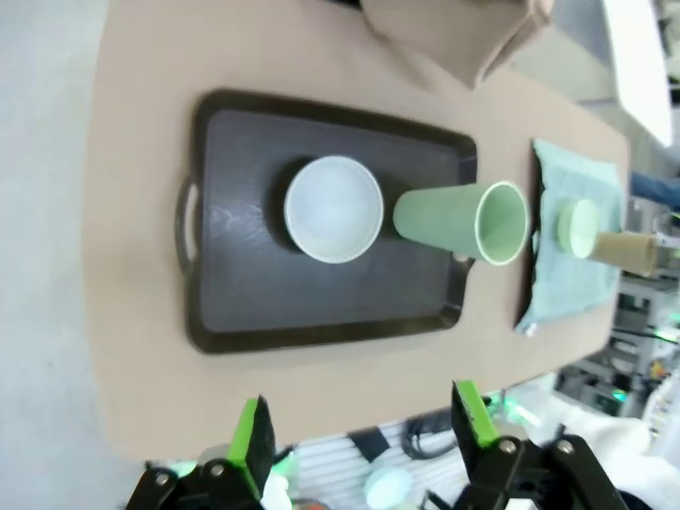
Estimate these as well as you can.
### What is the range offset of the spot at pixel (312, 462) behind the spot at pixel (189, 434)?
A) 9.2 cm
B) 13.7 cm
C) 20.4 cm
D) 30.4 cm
D

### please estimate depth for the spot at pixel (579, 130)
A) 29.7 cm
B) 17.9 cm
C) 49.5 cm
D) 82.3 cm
D

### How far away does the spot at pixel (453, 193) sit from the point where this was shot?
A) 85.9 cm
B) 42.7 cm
B

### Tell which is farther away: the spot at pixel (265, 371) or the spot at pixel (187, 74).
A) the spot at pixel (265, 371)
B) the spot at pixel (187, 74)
A

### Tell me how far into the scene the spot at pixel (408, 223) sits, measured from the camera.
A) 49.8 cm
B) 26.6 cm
A

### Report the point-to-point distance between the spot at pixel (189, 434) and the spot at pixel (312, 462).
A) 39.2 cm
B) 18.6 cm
A

